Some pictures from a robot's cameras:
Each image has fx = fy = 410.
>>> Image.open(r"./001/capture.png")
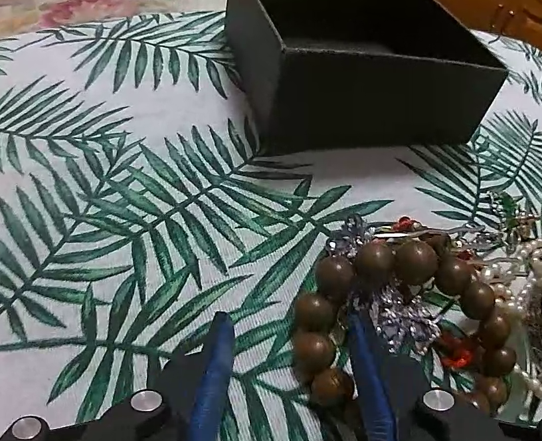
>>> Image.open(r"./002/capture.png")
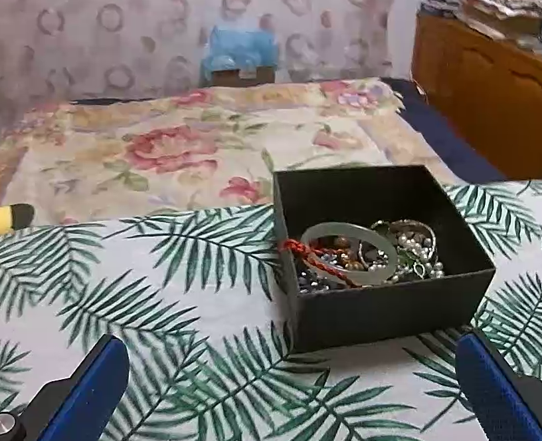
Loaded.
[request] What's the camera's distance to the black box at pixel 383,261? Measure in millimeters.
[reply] 284 mm.
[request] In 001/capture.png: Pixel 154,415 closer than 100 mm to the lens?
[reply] Yes.
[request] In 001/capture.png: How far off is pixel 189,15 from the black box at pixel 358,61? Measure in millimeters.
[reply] 173 mm.
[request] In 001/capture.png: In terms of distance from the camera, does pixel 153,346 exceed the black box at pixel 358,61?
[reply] No.
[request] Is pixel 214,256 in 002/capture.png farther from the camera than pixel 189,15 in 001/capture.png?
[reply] Yes.
